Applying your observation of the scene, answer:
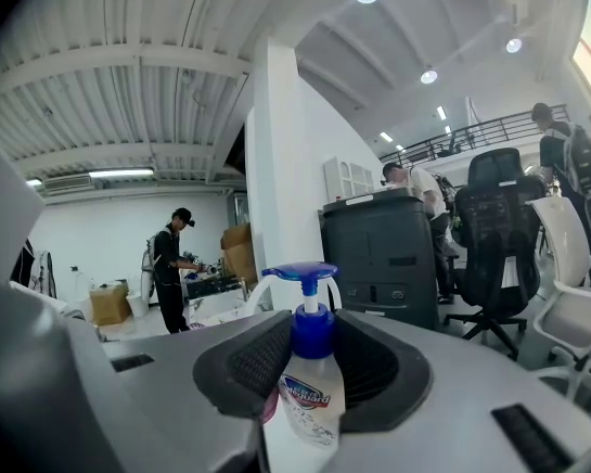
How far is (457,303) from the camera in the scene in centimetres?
102.5

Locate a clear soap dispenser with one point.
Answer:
(308, 394)

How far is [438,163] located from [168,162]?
6.851m

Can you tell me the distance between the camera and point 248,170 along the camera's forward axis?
1665 mm

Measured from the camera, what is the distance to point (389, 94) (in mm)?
3816

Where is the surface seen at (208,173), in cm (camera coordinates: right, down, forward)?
(-173.1, -123.1, 295.1)

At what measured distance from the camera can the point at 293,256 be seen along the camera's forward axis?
29.68 inches

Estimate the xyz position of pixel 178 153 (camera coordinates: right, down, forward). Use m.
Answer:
(-1.989, -1.355, 2.282)

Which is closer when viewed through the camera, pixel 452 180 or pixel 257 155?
pixel 257 155

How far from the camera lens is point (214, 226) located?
357.8 cm

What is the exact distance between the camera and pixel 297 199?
785mm

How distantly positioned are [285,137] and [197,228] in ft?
11.169

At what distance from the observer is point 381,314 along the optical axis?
697mm

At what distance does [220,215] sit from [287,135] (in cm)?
335.7

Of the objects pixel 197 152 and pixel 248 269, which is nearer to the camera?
pixel 248 269

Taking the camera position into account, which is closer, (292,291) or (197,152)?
(292,291)

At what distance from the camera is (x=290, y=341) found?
4.01 inches

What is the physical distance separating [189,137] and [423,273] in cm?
320.2
